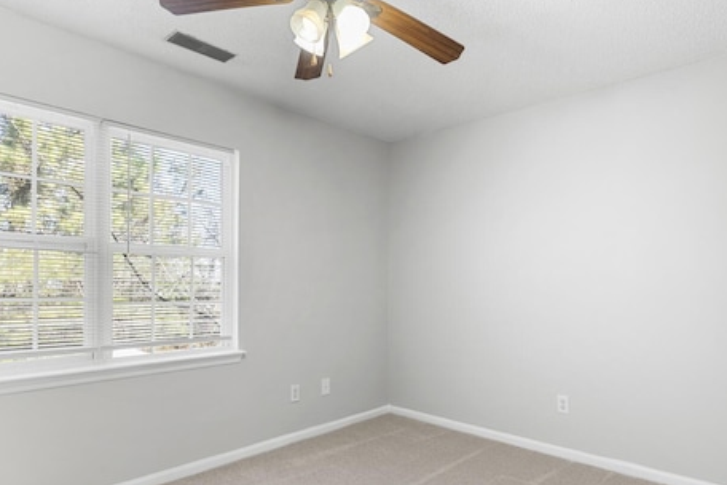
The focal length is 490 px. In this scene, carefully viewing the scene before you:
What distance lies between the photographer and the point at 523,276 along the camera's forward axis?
3.48 m

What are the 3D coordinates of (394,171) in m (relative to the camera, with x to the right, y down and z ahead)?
(0.28, -0.62, 4.42)

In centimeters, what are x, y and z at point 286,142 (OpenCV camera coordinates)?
(-56, -72, 363)

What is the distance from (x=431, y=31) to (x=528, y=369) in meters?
2.42

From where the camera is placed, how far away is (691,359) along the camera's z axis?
8.94ft

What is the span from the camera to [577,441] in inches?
123

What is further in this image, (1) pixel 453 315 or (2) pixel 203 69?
(1) pixel 453 315

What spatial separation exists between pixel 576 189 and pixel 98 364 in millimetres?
3109

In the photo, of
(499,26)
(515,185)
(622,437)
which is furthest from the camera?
(515,185)

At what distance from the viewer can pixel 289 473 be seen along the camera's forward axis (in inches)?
114

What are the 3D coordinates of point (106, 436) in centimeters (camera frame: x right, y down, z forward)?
(-139, 105, 257)

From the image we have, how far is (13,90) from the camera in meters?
2.43

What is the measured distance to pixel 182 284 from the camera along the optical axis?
3035 millimetres

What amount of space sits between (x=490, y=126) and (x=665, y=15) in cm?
147

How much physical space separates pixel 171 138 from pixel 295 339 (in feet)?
5.29

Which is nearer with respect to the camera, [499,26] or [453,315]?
[499,26]

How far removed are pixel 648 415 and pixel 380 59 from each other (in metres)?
2.64

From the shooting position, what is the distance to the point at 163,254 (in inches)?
116

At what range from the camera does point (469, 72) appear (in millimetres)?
3019

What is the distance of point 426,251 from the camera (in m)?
4.11

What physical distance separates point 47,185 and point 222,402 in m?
1.61

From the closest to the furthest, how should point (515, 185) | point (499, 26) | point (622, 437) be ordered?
point (499, 26) → point (622, 437) → point (515, 185)

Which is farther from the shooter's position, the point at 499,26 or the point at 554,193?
the point at 554,193
